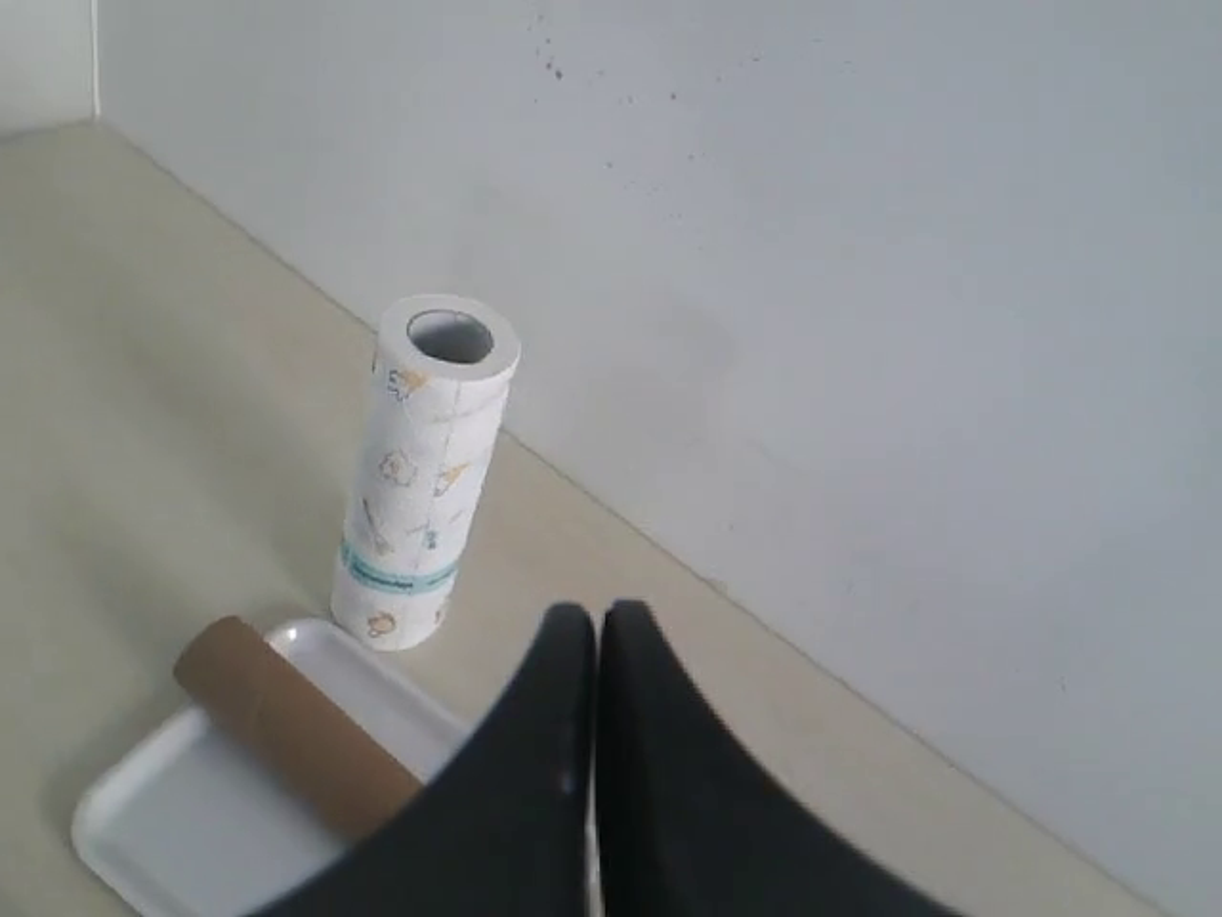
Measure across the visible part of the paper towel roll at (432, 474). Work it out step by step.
Physical size ≈ 7.5 cm
Edges: (360, 462), (482, 484)
Apparent size = √((482 - 360)² + (484 - 462)²) = 124 px
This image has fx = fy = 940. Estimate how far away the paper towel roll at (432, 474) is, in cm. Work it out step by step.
Depth = focal length × physical size / apparent size = 940 × 7.5 / 124 = 56.9 cm
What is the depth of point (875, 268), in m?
0.596
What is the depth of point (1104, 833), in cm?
68.7
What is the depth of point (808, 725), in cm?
72.2
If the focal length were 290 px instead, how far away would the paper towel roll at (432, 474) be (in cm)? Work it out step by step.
Depth = focal length × physical size / apparent size = 290 × 7.5 / 124 = 17.5 cm
